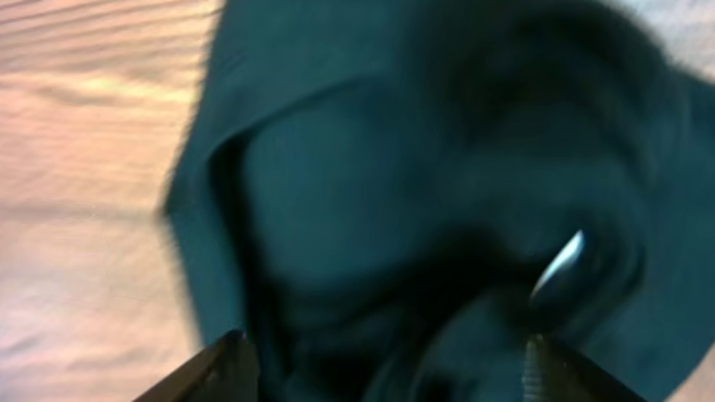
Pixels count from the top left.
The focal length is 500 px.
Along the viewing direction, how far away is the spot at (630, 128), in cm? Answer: 19.0
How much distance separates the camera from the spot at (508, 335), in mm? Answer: 228
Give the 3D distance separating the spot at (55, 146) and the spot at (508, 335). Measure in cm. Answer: 25.5
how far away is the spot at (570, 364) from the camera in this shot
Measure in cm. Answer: 7.5
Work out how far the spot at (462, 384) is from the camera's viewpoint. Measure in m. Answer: 0.240
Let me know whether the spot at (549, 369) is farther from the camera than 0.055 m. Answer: Yes.
